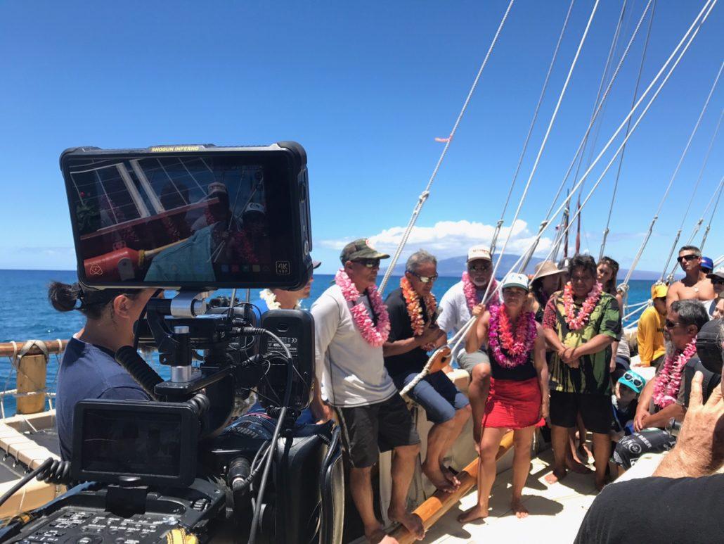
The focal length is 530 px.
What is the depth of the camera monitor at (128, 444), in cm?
110.3
